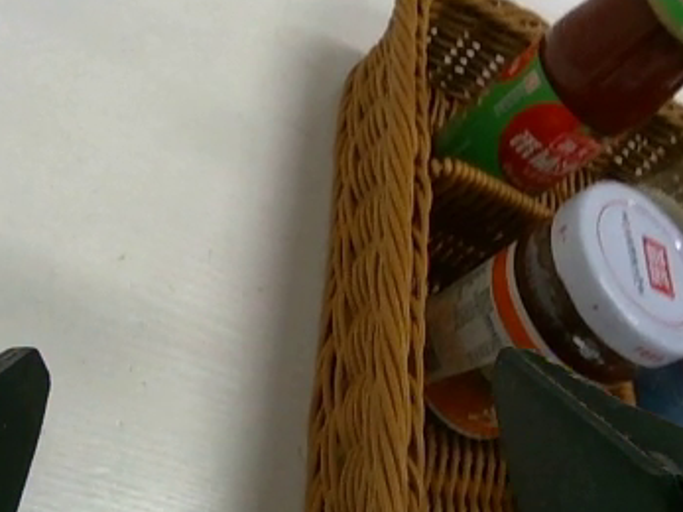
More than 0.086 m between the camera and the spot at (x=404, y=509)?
Yes
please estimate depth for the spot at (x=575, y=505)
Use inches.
About 4.2 in
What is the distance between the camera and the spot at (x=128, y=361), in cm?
About 24.9 cm
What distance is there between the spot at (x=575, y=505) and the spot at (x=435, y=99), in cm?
About 31.1 cm
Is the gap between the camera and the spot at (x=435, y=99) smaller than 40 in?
Yes
